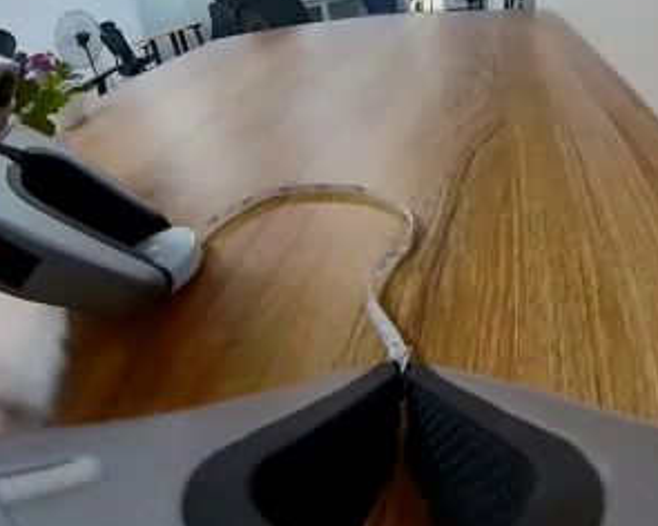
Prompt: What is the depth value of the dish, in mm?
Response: I can't tell, because I don't see any dish.

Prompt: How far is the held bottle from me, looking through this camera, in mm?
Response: I don't see a held bottle.

